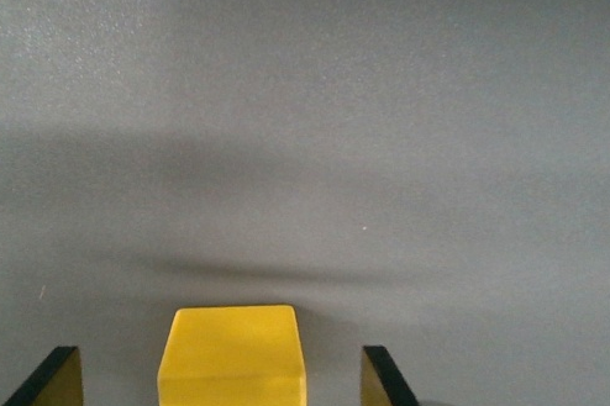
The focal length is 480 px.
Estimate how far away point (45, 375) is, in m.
0.130
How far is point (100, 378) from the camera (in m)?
0.212
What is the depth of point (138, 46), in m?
0.183
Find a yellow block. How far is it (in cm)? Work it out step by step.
Pixel: (232, 368)
Endpoints: (159, 397), (305, 397)
Size in pixels = 305 - 159 = 146 px
Physical size ~ 4.8 cm
Depth = focal length * physical size / size in pixels = 480 * 4.8 / 146 = 15.8 cm
